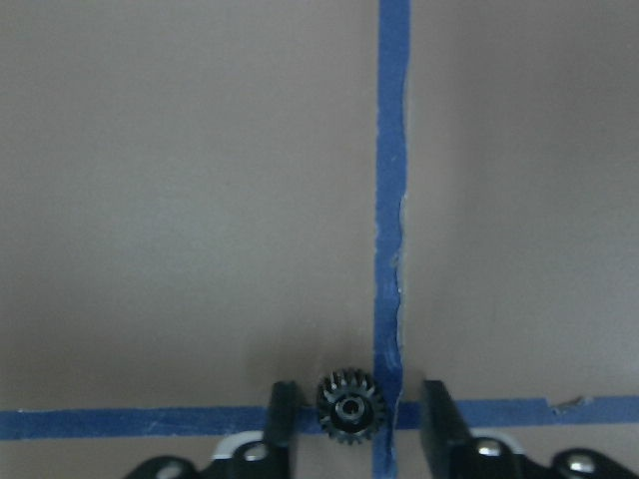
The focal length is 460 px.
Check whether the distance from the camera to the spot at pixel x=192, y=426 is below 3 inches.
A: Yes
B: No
B
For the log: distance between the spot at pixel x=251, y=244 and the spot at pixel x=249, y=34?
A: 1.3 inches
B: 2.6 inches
B
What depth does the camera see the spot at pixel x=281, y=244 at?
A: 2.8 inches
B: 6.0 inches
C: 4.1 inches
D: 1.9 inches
B
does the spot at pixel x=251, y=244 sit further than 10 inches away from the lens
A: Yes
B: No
B
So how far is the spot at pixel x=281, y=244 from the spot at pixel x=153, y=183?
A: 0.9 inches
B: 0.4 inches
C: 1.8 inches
C
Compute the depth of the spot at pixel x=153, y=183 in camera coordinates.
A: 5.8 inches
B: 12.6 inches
A
